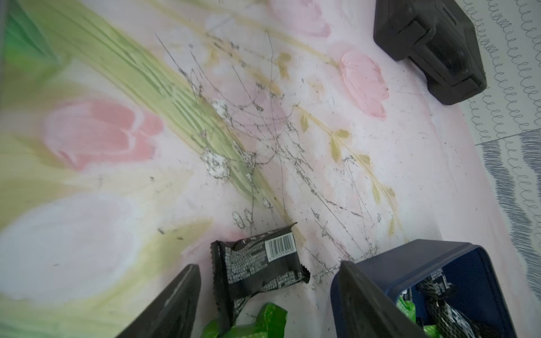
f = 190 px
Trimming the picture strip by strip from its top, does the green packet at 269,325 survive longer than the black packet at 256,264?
yes

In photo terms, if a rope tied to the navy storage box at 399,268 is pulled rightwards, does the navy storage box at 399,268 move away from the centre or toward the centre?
away from the centre

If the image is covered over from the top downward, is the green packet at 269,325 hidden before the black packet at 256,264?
no

